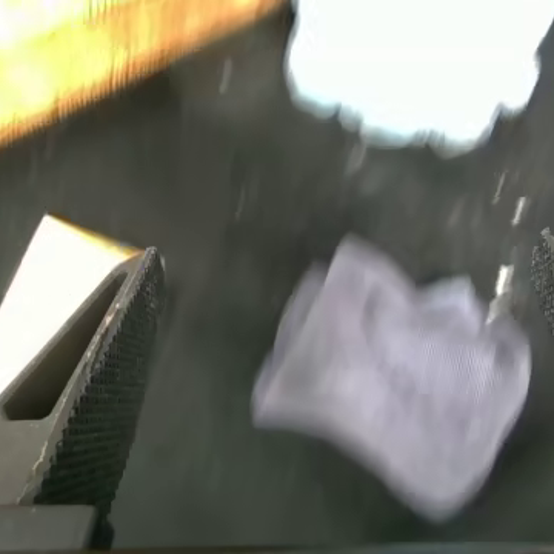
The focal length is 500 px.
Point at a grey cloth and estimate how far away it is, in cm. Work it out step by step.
Position in the image: (394, 377)
Edges: (284, 310), (508, 431)
Apparent size = √((508 − 284)² + (431 − 310)²) = 255 px
True size ≈ 12.3 cm
Distance from the camera = focal length × true size / apparent size = 500 × 12.3 / 255 = 24.1 cm
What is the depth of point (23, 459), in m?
0.07
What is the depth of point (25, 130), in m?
0.26
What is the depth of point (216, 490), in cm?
24.1
